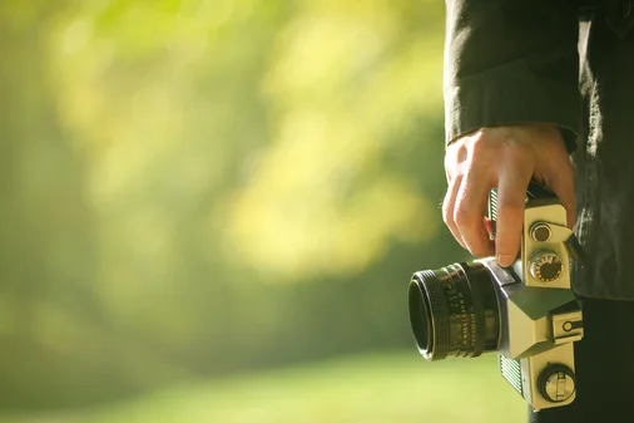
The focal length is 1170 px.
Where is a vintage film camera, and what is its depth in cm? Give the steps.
Pixel: (509, 308)
Edge pixels: (501, 373), (546, 192)
Apparent size = sqrt((546 - 501)^2 + (373 - 192)^2) = 187 px
Actual size: about 11.8 cm
Distance from the camera = focal length * actual size / apparent size = 1170 * 11.8 / 187 = 73.8 cm
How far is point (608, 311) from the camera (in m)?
0.777
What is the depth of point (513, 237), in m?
0.728
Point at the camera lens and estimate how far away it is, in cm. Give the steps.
Pixel: (454, 311)
Edge pixels: (449, 265), (460, 355)
Apparent size = sqrt((460 - 449)^2 + (355 - 265)^2) = 91 px
Actual size: about 6.0 cm
Distance from the camera = focal length * actual size / apparent size = 1170 * 6.0 / 91 = 77.1 cm
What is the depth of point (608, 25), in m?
0.762
